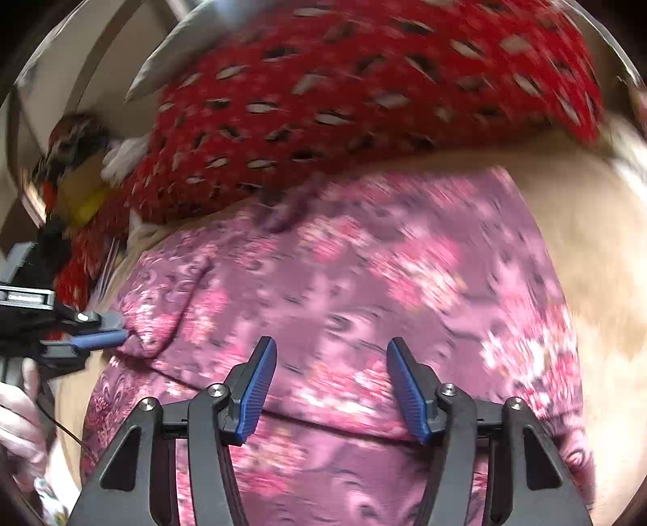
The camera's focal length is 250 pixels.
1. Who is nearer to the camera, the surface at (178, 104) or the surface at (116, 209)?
The surface at (178, 104)
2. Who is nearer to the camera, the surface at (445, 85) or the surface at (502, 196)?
The surface at (502, 196)
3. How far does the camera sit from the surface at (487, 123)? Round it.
Around 9 inches
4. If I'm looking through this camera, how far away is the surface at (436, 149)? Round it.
Around 11 inches
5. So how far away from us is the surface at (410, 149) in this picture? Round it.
Around 11 inches
